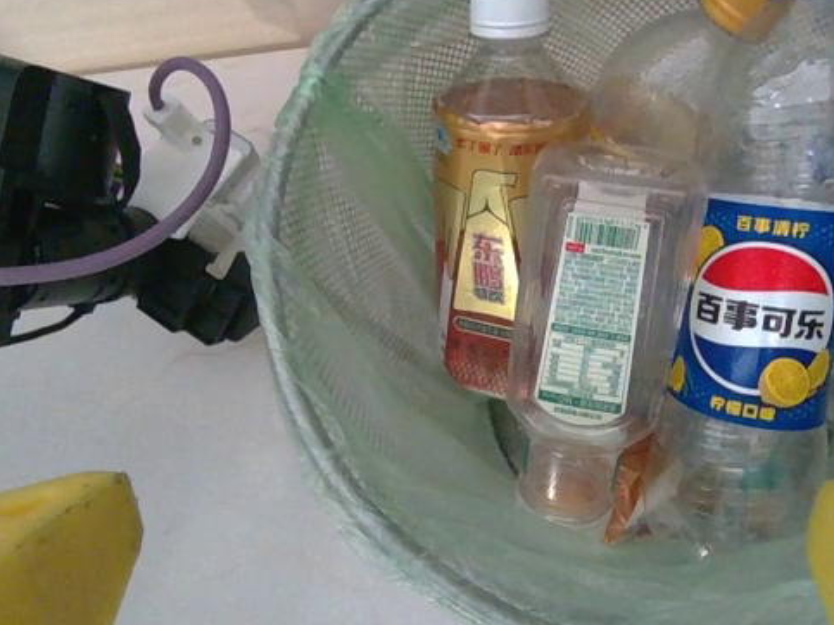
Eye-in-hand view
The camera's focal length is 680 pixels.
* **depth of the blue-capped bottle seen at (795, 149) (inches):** 9.1
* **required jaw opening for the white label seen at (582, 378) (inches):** 1.1
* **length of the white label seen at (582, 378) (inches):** 3.0
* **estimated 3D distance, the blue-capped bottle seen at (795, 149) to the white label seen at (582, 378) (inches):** 4.2
